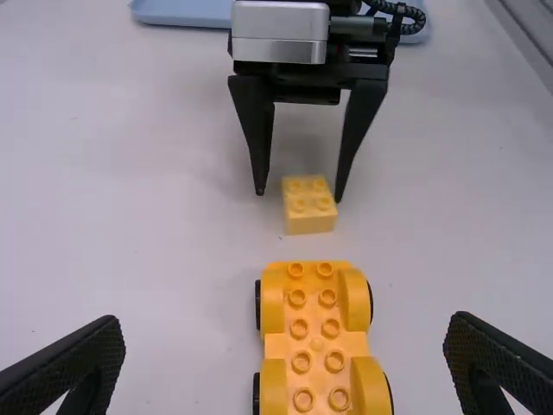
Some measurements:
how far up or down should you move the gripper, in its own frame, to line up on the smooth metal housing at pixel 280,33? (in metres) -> You'd move 0.078m up.
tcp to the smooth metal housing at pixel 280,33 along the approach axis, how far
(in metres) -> 0.100m along the approach axis.
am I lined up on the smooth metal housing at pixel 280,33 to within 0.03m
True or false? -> False
